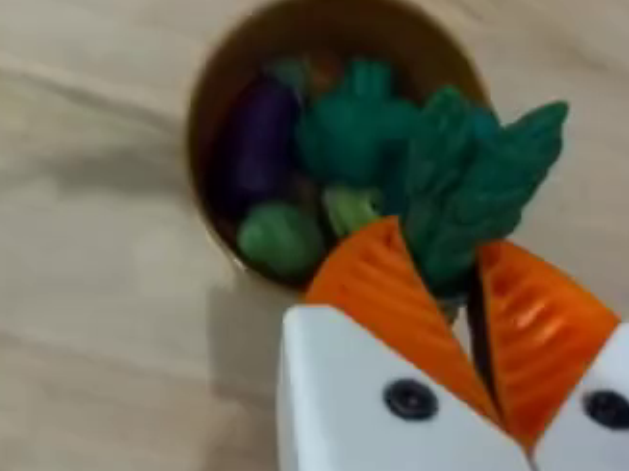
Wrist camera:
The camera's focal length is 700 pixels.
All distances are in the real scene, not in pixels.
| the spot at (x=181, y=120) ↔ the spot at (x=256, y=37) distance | 0.086 m |
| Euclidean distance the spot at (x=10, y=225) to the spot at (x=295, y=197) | 0.160 m |
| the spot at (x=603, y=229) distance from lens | 0.442 m |
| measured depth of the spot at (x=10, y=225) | 0.380 m |
